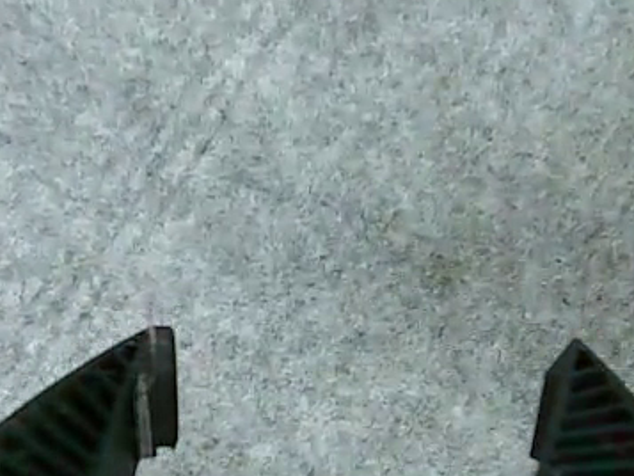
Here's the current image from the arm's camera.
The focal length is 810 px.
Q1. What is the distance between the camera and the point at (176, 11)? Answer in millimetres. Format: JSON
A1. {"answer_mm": 187}

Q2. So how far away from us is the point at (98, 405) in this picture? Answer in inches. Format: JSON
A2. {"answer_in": 4.2}

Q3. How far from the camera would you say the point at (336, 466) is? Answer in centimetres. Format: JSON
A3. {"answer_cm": 21.8}

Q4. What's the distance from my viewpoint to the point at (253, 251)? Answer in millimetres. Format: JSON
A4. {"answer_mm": 202}

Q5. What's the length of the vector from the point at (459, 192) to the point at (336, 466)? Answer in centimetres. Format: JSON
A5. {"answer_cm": 7.9}

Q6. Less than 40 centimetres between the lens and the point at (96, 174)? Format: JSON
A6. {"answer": true}

